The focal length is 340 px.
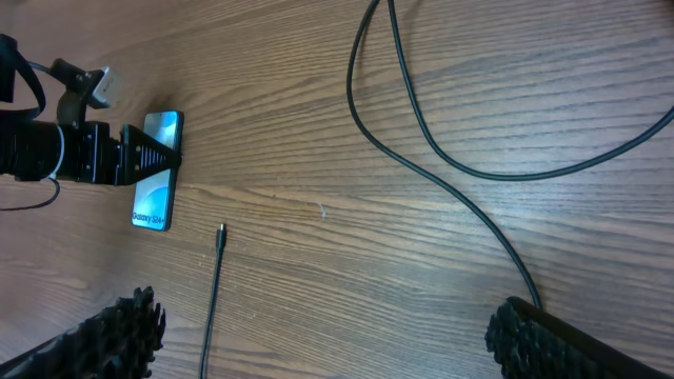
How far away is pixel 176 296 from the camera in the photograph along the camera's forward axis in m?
0.420

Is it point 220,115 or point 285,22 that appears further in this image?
point 220,115

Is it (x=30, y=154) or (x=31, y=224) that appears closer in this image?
(x=30, y=154)

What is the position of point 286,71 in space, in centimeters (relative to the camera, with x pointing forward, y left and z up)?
(37.2, 5.1, 12.7)

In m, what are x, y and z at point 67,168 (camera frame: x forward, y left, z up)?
(0.349, 0.274, 0.019)

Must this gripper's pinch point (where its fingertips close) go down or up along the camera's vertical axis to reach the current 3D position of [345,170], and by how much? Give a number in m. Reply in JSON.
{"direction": "up", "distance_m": 0.052}

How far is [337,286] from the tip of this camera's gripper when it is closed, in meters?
0.230

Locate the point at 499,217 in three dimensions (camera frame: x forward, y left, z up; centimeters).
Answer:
(25.9, -12.6, -2.3)

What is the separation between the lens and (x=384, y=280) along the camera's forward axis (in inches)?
11.69

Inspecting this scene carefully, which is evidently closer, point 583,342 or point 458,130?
point 583,342

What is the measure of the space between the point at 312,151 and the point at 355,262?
11.8cm

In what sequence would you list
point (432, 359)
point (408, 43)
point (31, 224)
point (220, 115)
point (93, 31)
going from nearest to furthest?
1. point (432, 359)
2. point (408, 43)
3. point (220, 115)
4. point (93, 31)
5. point (31, 224)

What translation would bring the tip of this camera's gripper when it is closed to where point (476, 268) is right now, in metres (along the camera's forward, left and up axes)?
(0.169, -0.111, -0.028)

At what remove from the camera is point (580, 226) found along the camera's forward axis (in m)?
0.235

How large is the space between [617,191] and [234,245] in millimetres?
346

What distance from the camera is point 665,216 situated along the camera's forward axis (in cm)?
21.5

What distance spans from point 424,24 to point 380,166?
0.436ft

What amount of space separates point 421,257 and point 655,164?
6.57 inches

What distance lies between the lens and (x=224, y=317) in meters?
0.379

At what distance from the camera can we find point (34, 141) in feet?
1.065

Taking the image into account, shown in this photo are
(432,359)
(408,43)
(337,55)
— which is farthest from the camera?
(337,55)

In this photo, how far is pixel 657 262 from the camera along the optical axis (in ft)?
0.703

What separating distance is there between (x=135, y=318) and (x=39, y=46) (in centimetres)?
88.6

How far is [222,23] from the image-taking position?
1.413 feet

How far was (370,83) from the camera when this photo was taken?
32.3cm

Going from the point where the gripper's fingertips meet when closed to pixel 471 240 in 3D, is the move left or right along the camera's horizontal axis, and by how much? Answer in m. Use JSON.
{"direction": "right", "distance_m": 0.108}

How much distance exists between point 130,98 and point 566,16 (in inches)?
21.60
